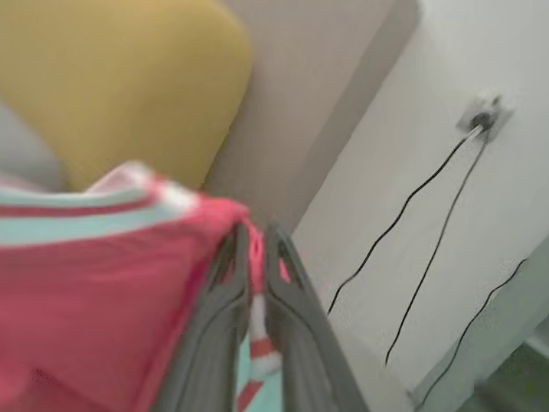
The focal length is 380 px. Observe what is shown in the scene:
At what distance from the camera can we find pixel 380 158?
98.7cm

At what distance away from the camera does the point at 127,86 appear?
21.28 inches

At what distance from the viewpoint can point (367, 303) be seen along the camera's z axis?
3.392 feet

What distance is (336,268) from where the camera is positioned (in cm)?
104.6

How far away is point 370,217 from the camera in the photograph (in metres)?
1.006
